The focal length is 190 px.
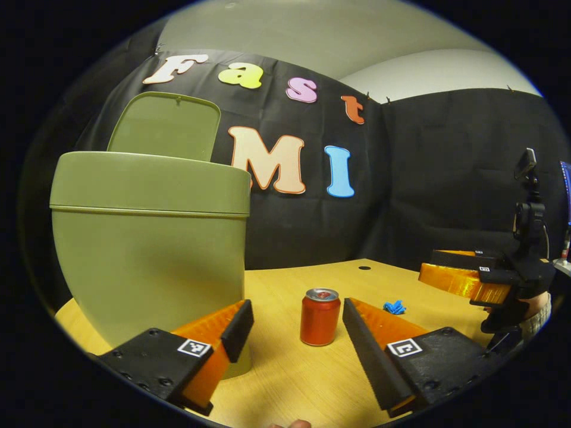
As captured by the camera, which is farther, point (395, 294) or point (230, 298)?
point (395, 294)

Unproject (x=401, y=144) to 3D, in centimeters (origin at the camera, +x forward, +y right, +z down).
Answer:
(83.3, 62.1, -43.6)

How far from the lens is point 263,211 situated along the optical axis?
2.346 ft

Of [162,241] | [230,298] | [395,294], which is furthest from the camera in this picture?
[395,294]

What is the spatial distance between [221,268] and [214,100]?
781mm

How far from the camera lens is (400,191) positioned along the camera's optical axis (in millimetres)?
833

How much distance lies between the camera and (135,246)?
104mm

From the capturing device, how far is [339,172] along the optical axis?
848 mm

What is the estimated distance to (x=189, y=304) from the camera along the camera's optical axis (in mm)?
130

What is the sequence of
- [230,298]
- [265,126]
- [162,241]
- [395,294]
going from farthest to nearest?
1. [265,126]
2. [395,294]
3. [230,298]
4. [162,241]

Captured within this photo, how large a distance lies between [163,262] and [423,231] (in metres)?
0.966

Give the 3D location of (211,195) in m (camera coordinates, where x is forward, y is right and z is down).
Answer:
(0.135, -0.056, -0.016)

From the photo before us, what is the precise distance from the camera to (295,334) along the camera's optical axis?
11.04 inches

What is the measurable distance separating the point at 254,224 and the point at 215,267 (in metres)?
0.562

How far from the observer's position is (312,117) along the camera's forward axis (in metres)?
0.798

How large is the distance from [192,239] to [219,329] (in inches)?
2.98

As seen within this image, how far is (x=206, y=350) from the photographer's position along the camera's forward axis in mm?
60

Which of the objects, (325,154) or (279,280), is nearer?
(279,280)

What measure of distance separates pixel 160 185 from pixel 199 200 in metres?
0.033

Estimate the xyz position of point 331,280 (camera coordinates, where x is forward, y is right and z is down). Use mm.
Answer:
(594, 151, 254)

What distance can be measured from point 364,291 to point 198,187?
1.739 feet

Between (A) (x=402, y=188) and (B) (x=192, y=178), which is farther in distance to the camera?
(A) (x=402, y=188)

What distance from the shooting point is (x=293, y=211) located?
0.764m
